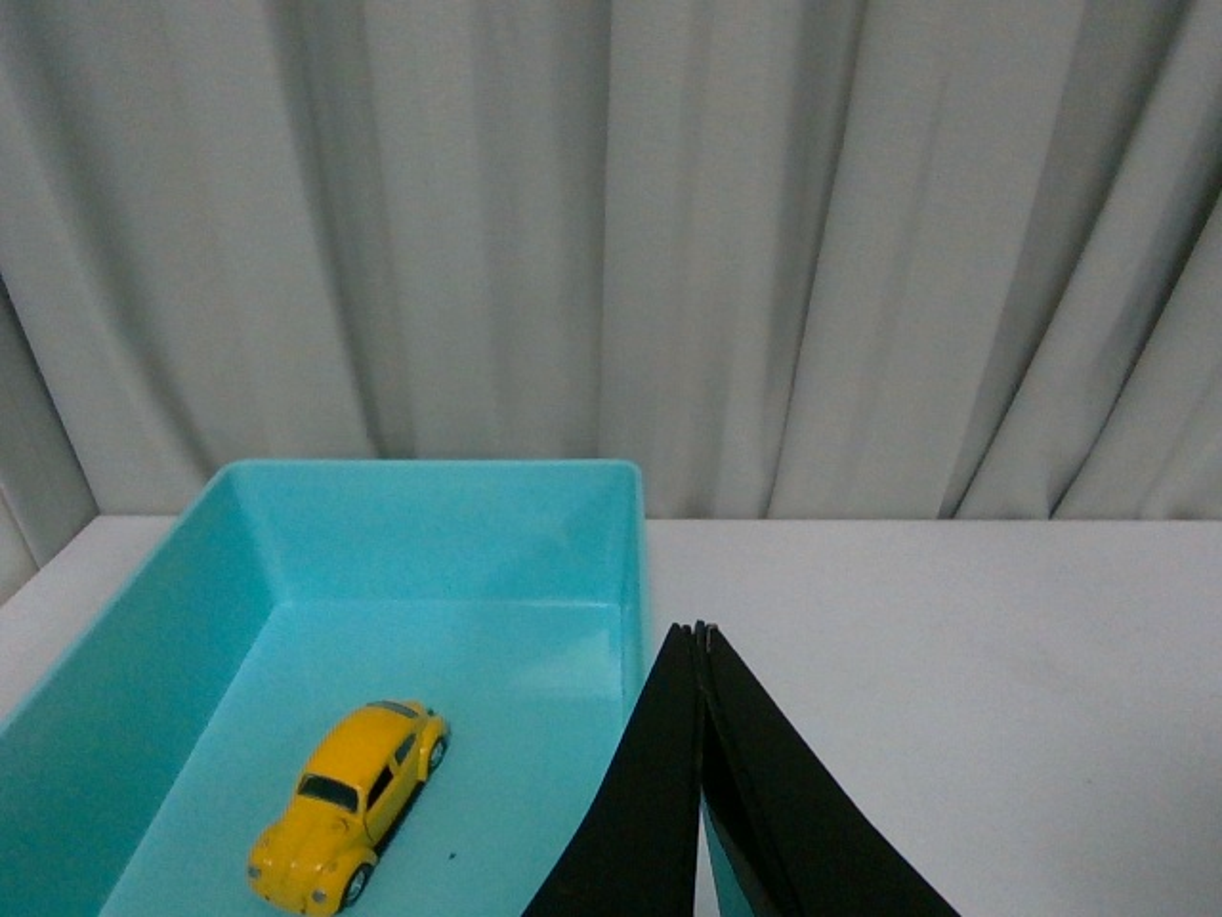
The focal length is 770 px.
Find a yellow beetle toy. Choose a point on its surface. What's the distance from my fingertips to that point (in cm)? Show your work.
Where the fingertips would meet: at (677, 630), depth: about 10.2 cm
Yellow beetle toy: at (350, 831), depth: about 31.8 cm
Ahead = object depth - fingertip depth = 31.8 - 10.2 = 21.6 cm
Right of the fingertips: about -11.8 cm
Down from the fingertips: about 13.1 cm
Total distance = sqrt(ahead^2 + right^2 + down^2) = sqrt(21.6^2 + (-11.8)^2 + 13.1^2) = 27.9 cm
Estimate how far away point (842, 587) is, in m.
0.52
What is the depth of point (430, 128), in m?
0.41
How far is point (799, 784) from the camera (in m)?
0.07
